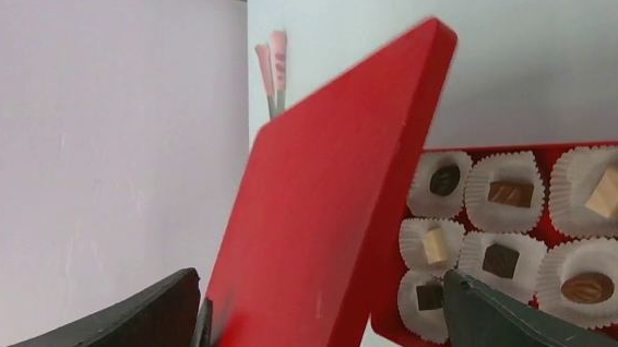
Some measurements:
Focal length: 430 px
The side offset from the fingertips to the chocolate at (592, 287) works out to 8.1 inches right.
The straight-line distance between the gripper tips and the white crinkled paper cup at (487, 216) is 11.3 inches.
In the pointing direction, the distance still to close between the jaws and the chocolate at (592, 287) is 3.3 inches.
The horizontal offset in the image from the tool tip to the lid at (298, 282) is 0.4 inches left.
